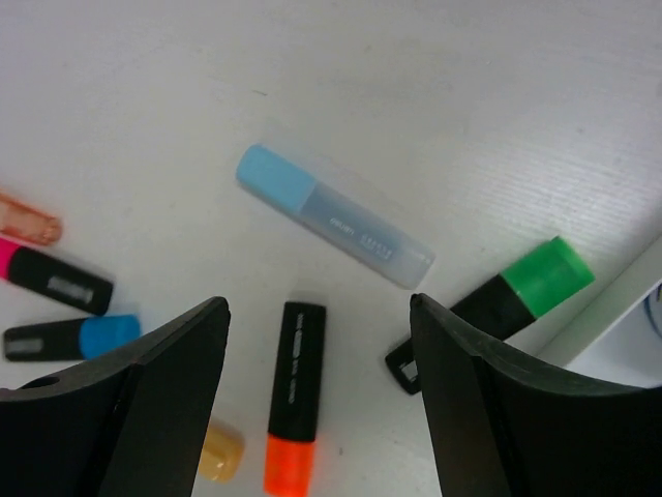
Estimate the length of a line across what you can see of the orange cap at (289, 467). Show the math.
Real size: about 2.5 cm
Endpoints: (266, 465), (311, 469)
Apparent size = sqrt((311 - 266)^2 + (469 - 465)^2) = 45 px
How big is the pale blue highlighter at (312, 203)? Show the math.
Real size: about 11.7 cm
Endpoints: (241, 159), (426, 275)
Apparent size = sqrt((426 - 241)^2 + (275 - 159)^2) = 218 px
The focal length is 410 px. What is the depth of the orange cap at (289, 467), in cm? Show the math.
Distance = focal length * real size / apparent size = 410 * 2.5 / 45 = 22.8 cm
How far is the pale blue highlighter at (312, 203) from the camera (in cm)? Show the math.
Distance = focal length * real size / apparent size = 410 * 11.7 / 218 = 22.0 cm
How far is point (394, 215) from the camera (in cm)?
21.9
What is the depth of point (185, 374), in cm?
10.6
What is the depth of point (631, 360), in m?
0.189
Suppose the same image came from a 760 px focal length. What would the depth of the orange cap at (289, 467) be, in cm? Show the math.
Distance = focal length * real size / apparent size = 760 * 2.5 / 45 = 42.2 cm
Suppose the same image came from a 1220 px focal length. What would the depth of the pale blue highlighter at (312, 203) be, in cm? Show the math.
Distance = focal length * real size / apparent size = 1220 * 11.7 / 218 = 65.5 cm
